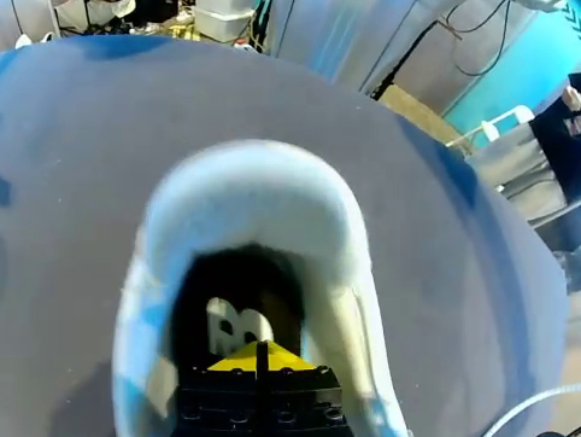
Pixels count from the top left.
### which is nearer, point x=104, y=57 or point x=52, y=229
Tell me briefly.
Going with point x=52, y=229.

### I'd like the distance from the camera to point x=233, y=133. Tell me briefly.
Close to 19.2cm.

### Verify: point x=80, y=365 has smaller depth from the camera than point x=163, y=147.
Yep.

### What's the range from the camera to point x=374, y=186? Tell me briefly.
The depth is 21.1cm.

### What depth would a depth sensor at the camera report for point x=405, y=246? Tell me briefly.
It's 19.6cm away.

